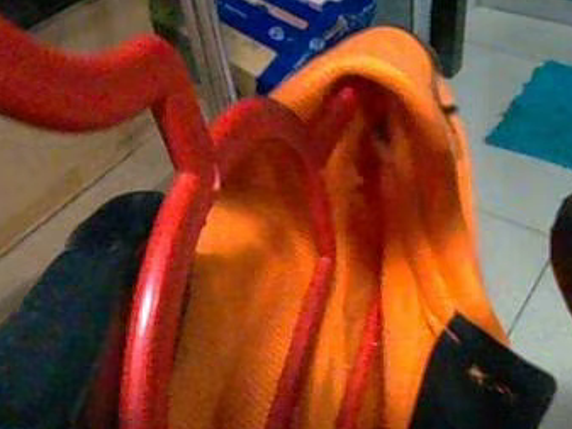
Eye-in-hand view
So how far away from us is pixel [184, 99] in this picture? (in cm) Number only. 7.6
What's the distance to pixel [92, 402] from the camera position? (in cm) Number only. 6.3
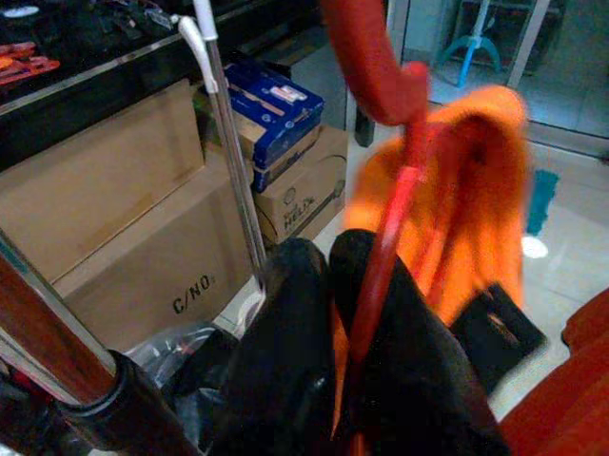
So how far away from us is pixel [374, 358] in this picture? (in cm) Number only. 6.2
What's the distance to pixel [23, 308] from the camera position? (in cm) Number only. 10.6
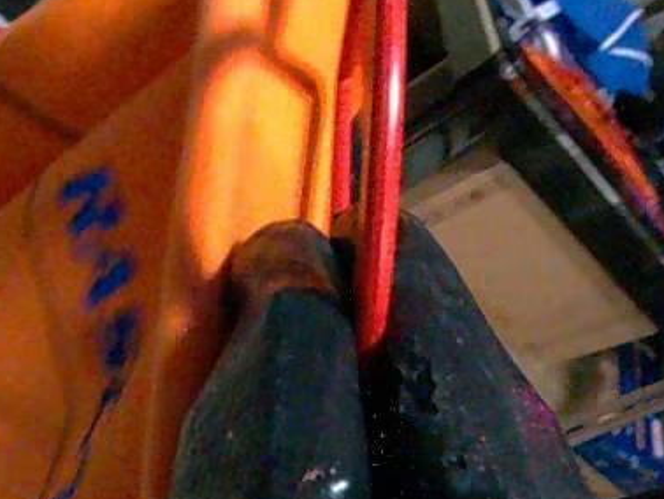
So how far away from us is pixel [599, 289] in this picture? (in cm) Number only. 110.1
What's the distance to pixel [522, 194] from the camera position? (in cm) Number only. 97.2
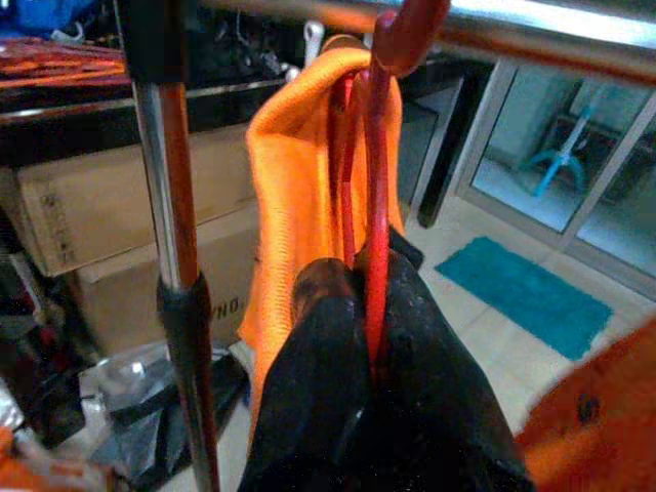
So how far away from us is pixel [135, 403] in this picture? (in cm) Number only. 82.4
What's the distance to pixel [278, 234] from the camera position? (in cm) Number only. 12.6
